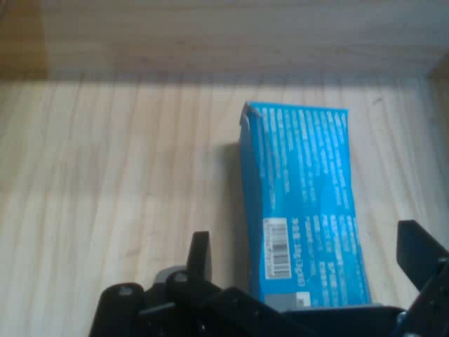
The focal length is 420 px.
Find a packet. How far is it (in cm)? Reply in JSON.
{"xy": [302, 204], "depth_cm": 19.8}
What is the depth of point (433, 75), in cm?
29.3
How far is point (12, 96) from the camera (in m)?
0.29
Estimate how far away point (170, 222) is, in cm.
24.4
